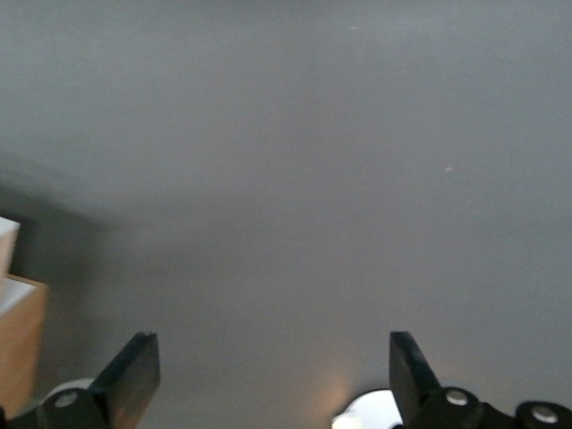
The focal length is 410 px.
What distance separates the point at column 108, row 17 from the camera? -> Around 56.5 cm
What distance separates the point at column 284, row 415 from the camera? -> Around 80.1 cm
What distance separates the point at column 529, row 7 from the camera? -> Around 54.8 cm
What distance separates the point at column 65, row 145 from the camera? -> Around 62.9 cm
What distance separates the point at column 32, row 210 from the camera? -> Around 66.7 cm
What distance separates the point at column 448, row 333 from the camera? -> Around 72.9 cm
